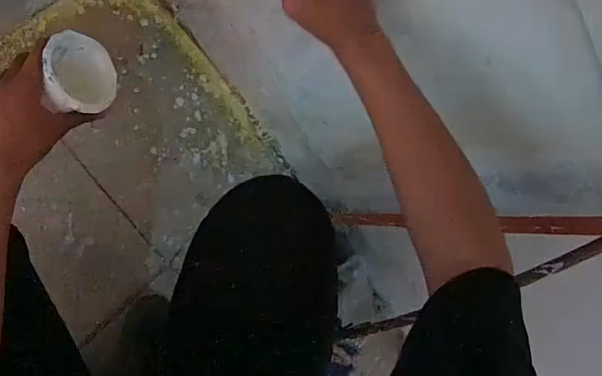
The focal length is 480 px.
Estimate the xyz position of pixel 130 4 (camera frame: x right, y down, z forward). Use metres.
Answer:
(-0.308, -0.346, 0.803)

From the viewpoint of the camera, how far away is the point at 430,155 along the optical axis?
43.6cm

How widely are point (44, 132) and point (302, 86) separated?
460 millimetres

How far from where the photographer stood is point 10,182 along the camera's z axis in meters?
0.387

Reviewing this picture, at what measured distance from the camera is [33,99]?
421mm

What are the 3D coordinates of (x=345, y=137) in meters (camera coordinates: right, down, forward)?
(0.080, -0.086, 0.832)

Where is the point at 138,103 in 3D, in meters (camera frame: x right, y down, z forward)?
(-0.290, -0.152, 0.809)

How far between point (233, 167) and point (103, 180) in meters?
0.264

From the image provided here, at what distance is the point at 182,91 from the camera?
0.863 metres

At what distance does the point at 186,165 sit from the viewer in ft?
2.838

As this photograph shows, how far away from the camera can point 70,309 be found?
28.02 inches

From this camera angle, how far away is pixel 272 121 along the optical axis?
911 mm

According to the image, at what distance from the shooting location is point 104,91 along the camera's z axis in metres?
0.458

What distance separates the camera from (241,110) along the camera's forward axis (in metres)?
0.936
